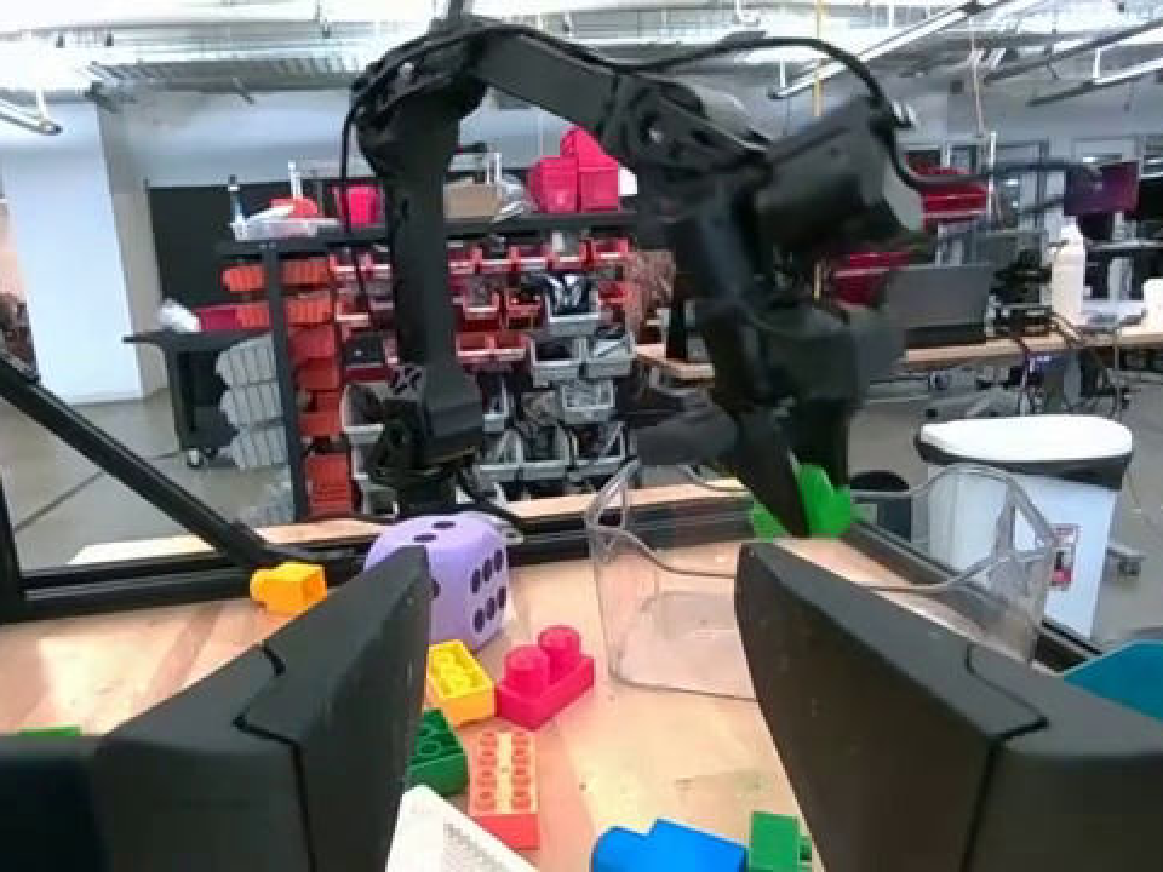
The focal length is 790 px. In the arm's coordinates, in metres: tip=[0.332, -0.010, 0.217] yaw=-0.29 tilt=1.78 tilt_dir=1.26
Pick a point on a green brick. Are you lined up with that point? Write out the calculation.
Green brick: pixel (439, 766)
Spot straight below the gripper: below the picture
Error right in the picture ≈ -0.059 m
Error up in the picture ≈ 0.254 m
Picture right, in the arm's axes = (cos(yaw), sin(yaw)) = (cos(-0.29), sin(-0.29)) = (0.958, -0.286)
Picture up, in the arm's axes = (-sin(yaw), cos(yaw)) = (0.286, 0.958)
Move = error right * picture right + error up * picture up = -0.059 * (0.958, -0.286) + 0.254 * (0.286, 0.958) = (0.016, 0.260) m
Target = tip + move = (0.332, -0.010) + (0.016, 0.260) = (0.348, 0.250) m
Length of the move = sqrt(0.016^2 + 0.260^2) = 0.260 m
Lined up (within 0.02 m)? 0.260 >= 0.02, so no
